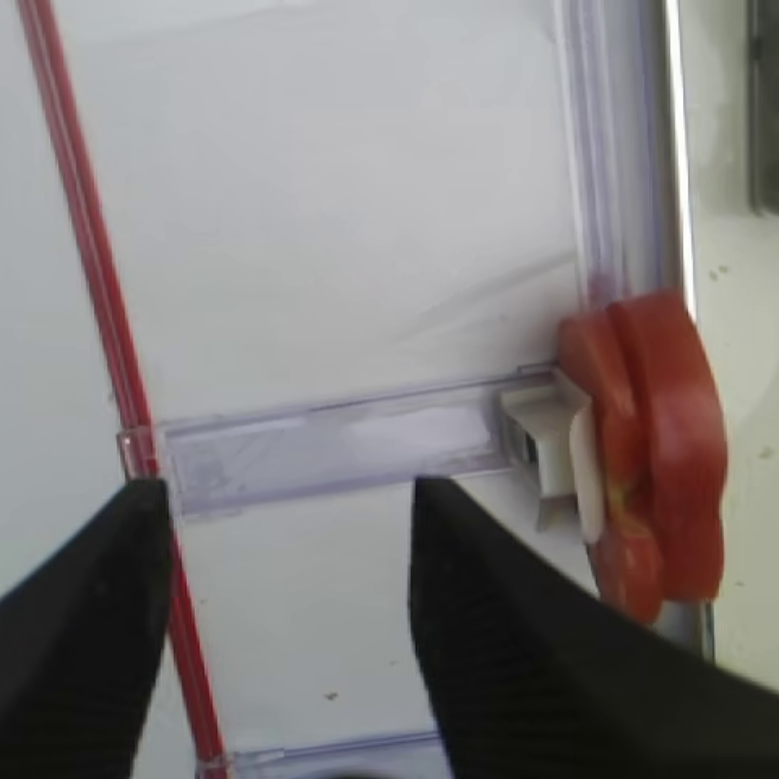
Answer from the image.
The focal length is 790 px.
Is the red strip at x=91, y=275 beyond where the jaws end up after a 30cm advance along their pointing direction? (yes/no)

no

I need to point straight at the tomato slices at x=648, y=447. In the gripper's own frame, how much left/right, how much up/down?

right 9.4cm / down 2.9cm

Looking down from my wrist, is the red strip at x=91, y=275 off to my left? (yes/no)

yes

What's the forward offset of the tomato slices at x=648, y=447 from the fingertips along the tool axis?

8.1cm

